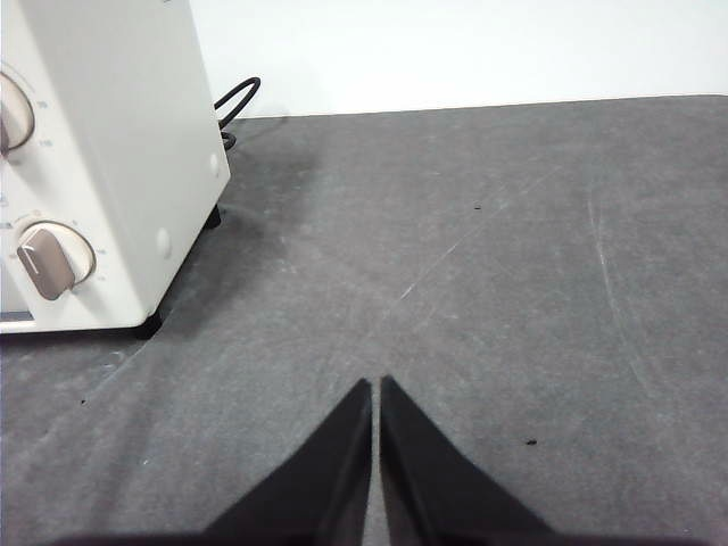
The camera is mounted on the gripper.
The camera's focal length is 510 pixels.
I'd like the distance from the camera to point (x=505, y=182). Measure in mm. Approximately 484 mm.
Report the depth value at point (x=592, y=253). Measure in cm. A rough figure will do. Approximately 38 cm.
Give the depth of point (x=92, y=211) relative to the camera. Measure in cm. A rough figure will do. Approximately 25 cm.
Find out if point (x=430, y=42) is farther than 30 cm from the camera Yep.
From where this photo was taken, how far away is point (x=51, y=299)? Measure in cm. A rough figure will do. Approximately 26 cm.
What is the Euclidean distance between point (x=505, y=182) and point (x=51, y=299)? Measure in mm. Approximately 377 mm.
